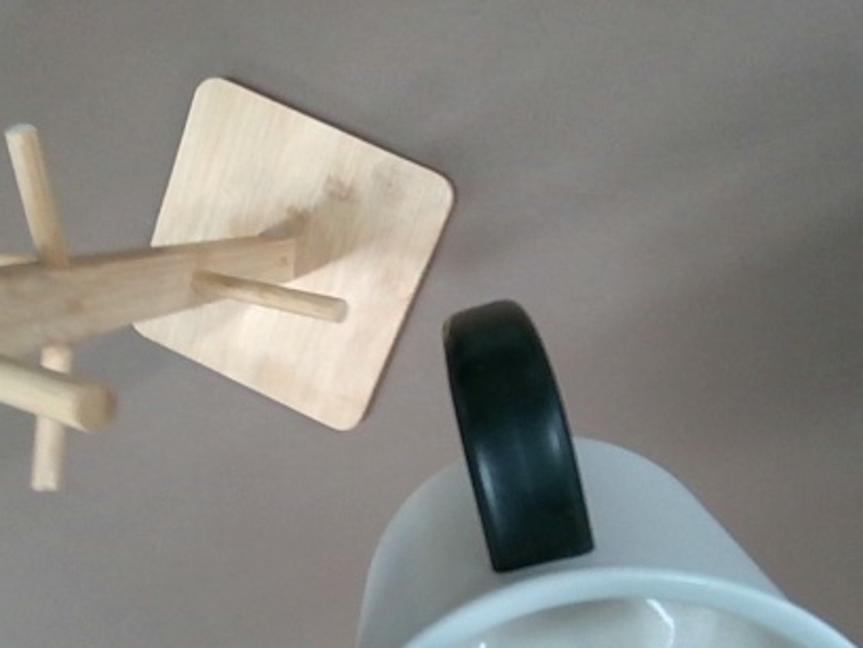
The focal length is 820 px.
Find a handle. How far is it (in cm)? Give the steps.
Position in the image: (515, 435)
Opposite edges: (488, 305), (543, 565)
Size in the image = sqrt((543 - 488)^2 + (565 - 305)^2) = 266 px
Real size: about 4.1 cm
Distance = focal length * real size / size in the image = 820 * 4.1 / 266 = 12.6 cm
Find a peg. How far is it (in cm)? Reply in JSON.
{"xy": [264, 296], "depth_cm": 36.2}
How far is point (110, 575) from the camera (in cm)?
58.3
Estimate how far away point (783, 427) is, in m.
0.448
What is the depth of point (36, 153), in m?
0.259
